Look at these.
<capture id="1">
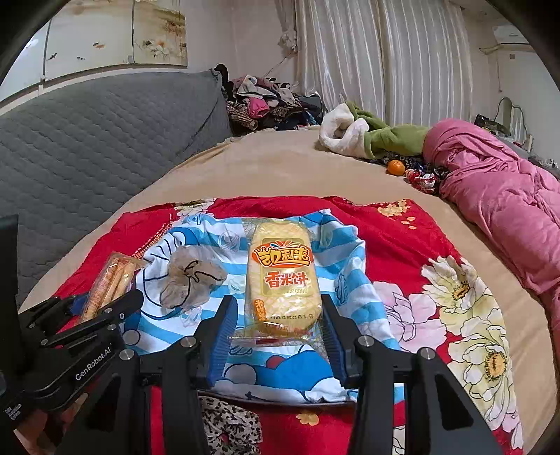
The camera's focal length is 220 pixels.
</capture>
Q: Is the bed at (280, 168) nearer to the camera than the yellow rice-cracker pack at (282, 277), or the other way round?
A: the yellow rice-cracker pack
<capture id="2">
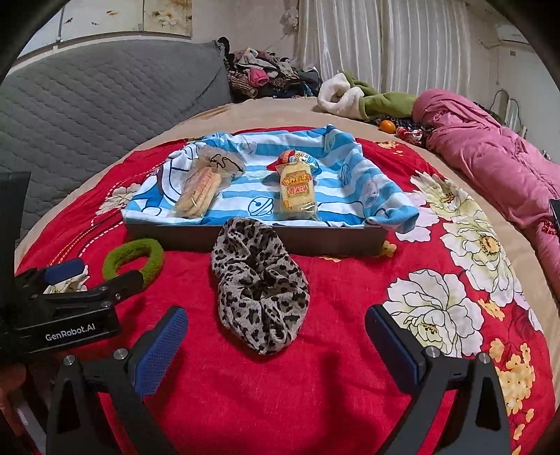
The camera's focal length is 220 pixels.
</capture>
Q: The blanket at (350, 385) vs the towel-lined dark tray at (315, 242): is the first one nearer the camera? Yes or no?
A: yes
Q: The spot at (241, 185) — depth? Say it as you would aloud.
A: thirty-one centimetres
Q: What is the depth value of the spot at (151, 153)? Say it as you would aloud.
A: forty-nine centimetres
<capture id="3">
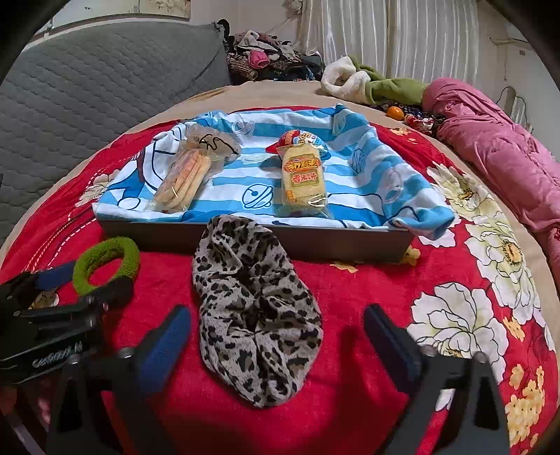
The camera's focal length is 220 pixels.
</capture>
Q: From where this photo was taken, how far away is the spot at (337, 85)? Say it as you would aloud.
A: seventy-nine centimetres
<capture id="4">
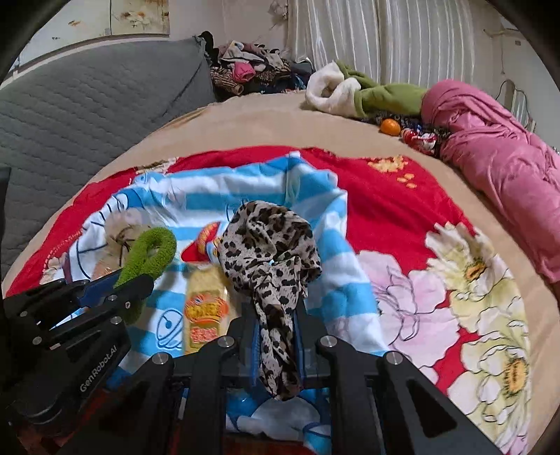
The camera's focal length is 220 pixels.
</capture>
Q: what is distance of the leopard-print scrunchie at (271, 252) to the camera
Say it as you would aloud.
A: twelve centimetres
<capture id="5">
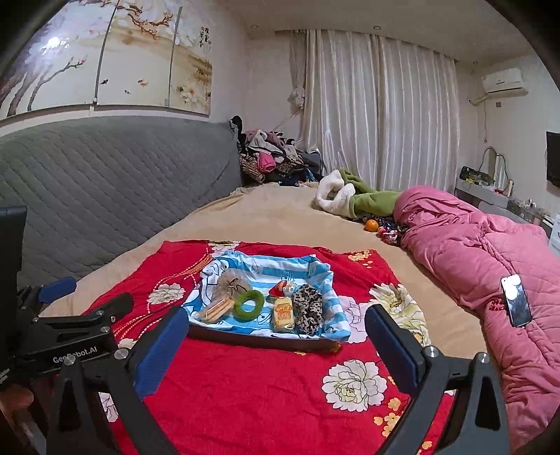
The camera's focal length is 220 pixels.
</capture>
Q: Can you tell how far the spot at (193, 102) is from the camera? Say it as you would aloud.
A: one hundred thirty-five centimetres
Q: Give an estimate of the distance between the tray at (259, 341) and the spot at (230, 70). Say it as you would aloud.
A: two hundred fifty-eight centimetres
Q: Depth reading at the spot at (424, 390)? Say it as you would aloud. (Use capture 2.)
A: five centimetres
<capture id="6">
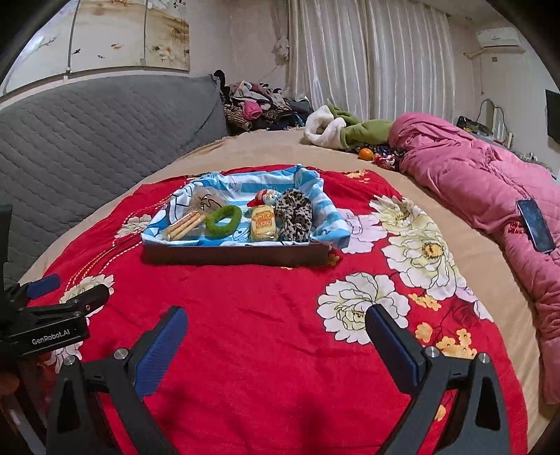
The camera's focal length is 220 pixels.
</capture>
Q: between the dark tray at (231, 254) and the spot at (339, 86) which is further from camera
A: the spot at (339, 86)
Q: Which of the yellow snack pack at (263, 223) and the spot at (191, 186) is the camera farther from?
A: the spot at (191, 186)
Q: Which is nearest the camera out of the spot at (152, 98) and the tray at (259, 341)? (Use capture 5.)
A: the tray at (259, 341)
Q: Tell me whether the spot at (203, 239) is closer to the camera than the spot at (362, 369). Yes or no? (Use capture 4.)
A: no
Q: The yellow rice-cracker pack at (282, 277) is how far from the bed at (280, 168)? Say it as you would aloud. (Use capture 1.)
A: sixty-five centimetres
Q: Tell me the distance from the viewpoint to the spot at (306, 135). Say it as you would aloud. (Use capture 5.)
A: two hundred forty-five centimetres
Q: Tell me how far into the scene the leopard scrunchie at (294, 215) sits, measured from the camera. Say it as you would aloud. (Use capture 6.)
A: thirty-four centimetres
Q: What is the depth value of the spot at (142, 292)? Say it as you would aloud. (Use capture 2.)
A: eighteen centimetres
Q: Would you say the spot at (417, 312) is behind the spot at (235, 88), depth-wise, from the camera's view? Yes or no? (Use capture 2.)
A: no
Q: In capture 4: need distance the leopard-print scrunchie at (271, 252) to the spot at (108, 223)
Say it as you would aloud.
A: twenty-one centimetres
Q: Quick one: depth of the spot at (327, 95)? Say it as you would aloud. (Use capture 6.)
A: two hundred three centimetres
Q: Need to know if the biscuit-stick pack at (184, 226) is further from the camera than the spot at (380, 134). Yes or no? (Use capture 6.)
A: no
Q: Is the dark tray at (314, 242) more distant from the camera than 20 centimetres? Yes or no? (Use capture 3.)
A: no
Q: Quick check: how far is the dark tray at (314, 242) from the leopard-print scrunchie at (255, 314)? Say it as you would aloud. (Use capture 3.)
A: seven centimetres
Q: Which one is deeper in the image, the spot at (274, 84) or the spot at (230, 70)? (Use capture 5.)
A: the spot at (274, 84)
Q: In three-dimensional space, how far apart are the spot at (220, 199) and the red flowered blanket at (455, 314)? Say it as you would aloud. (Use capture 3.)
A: twenty-five centimetres
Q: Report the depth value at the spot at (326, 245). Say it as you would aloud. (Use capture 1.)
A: thirty centimetres
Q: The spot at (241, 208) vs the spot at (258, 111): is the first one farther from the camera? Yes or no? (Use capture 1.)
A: no
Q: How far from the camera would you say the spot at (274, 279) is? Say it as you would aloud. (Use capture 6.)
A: twenty-eight centimetres
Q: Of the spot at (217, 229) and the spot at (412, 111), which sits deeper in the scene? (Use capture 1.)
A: the spot at (412, 111)
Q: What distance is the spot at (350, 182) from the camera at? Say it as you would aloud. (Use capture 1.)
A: fifty-eight centimetres
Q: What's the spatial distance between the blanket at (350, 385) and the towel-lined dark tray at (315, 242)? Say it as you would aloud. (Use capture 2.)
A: thirteen centimetres
